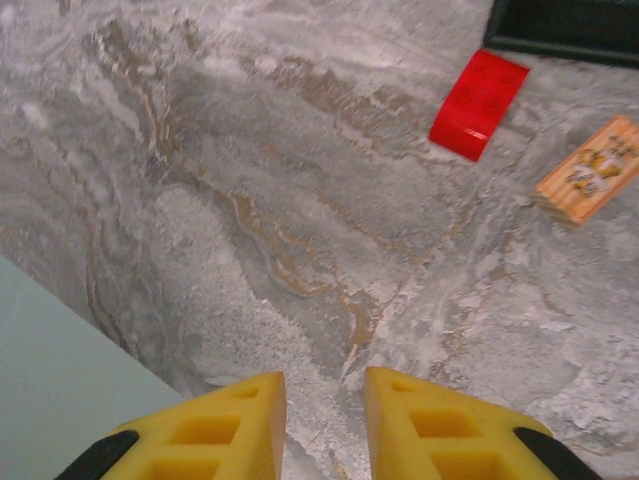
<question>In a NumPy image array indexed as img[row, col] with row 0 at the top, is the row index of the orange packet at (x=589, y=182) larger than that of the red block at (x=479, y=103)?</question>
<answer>Yes.</answer>
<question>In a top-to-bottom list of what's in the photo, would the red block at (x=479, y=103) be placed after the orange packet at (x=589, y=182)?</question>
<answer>No.</answer>
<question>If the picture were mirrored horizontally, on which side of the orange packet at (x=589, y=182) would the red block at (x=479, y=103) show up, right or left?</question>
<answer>Right.</answer>
